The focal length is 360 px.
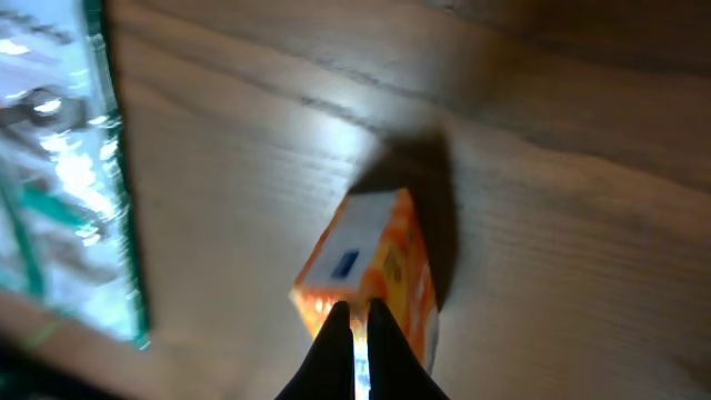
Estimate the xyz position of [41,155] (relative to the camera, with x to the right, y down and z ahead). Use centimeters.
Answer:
(-14.4, -2.0, 16.5)

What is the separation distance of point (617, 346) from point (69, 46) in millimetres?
242

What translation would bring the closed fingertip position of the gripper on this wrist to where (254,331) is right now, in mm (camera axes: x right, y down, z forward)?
(-60, 48, 129)

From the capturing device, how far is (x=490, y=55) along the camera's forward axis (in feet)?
0.32

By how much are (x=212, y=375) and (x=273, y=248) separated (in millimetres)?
179

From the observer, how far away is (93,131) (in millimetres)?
151

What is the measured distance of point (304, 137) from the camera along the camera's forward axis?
130mm

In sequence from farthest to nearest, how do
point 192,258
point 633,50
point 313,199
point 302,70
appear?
point 192,258
point 313,199
point 302,70
point 633,50

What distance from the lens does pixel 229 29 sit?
115mm

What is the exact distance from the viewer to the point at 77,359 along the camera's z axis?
0.37 meters

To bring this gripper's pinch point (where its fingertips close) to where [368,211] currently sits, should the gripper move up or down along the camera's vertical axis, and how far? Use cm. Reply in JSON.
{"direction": "up", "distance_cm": 3.0}

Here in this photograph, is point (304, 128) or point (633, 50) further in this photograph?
point (304, 128)

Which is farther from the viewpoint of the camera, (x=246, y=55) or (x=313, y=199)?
(x=313, y=199)

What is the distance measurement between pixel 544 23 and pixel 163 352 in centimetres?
32.8

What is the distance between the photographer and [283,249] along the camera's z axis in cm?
17.0

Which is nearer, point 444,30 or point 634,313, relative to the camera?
point 444,30

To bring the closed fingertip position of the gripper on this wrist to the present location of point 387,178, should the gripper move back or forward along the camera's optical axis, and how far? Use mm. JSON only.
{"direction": "forward", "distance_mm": 36}

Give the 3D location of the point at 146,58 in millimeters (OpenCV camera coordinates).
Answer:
(-75, -51, 130)

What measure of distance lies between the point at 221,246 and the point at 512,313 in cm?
14.0

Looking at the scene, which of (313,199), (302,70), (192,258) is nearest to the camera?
(302,70)

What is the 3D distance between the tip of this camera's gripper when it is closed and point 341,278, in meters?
0.01

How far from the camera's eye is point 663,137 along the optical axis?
98 mm

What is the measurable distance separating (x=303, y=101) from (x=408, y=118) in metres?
0.04

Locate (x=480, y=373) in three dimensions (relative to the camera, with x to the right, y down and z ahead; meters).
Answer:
(0.066, 0.090, 0.183)

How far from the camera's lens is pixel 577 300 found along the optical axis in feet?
0.46

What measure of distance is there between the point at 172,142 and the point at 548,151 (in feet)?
0.46

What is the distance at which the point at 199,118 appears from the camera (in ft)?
0.46
